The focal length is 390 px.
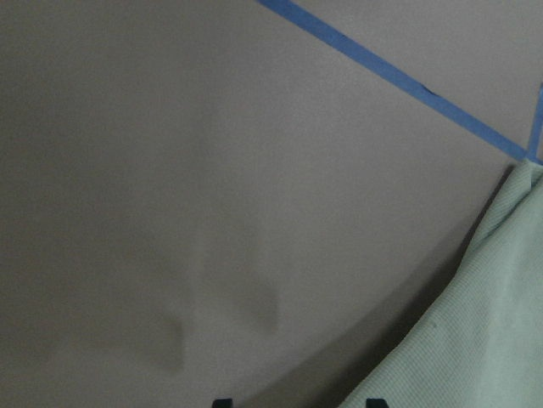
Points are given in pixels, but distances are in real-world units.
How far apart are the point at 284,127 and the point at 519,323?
0.193 metres

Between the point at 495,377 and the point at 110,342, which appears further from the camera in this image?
the point at 495,377

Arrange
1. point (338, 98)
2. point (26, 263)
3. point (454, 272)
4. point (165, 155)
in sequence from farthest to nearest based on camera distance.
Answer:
1. point (454, 272)
2. point (338, 98)
3. point (165, 155)
4. point (26, 263)

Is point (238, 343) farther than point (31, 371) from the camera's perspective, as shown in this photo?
Yes

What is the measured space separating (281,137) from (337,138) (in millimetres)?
31

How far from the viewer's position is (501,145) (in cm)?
24.2

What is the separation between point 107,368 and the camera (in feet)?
0.516

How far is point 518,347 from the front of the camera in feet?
0.798

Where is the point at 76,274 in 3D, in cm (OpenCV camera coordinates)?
(-7.6, 2.7, 15.4)

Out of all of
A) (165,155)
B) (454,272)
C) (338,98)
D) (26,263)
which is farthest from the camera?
(454,272)

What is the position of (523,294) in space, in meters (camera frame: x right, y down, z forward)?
(0.158, 0.055, 0.246)

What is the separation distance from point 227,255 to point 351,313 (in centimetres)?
7.3

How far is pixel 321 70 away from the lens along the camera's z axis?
7.66 inches

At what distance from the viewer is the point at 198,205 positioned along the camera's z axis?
0.568ft

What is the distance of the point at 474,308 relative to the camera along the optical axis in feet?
0.727

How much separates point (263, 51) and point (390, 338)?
16.0 centimetres

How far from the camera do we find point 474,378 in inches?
8.60

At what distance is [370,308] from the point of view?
0.207 m

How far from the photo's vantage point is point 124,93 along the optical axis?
16.1 centimetres

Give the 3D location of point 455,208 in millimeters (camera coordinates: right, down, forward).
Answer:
(107, 1, 230)

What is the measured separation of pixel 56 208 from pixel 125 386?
76 mm

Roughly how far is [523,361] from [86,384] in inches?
9.76
